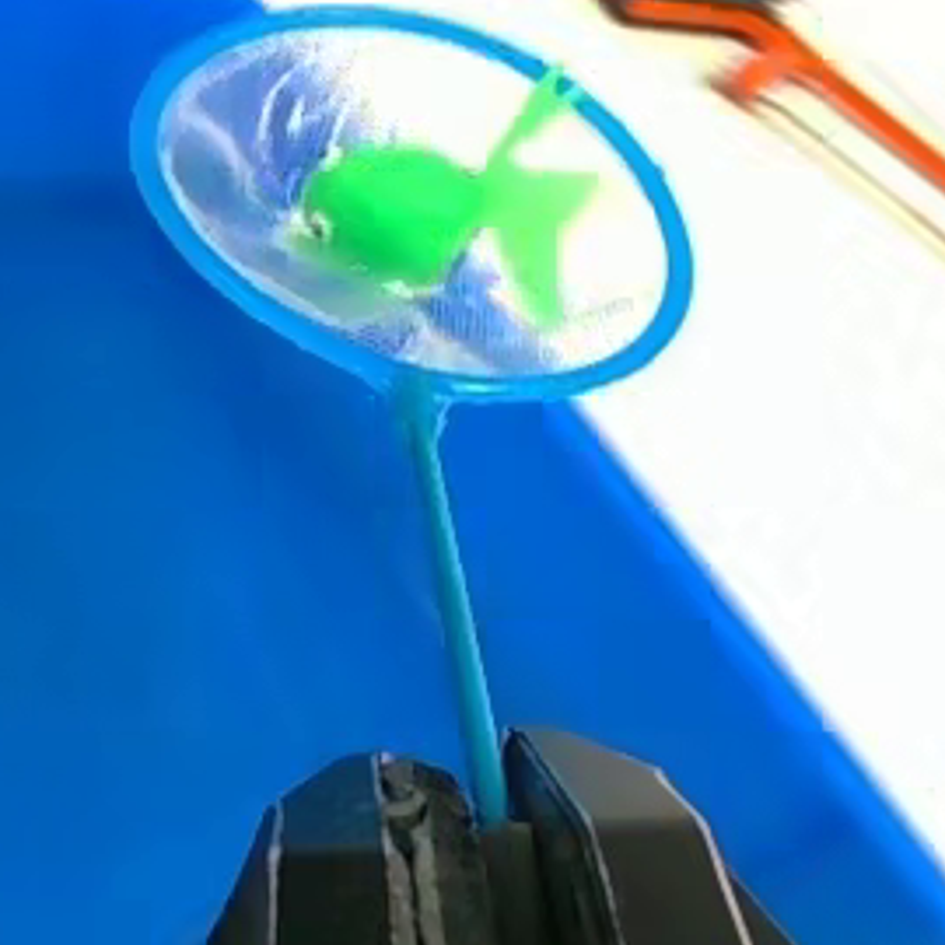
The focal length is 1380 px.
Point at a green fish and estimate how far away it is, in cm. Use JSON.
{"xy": [393, 211], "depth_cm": 18.1}
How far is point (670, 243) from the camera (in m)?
0.186
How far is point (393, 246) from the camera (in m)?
0.179
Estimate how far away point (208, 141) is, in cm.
17.9
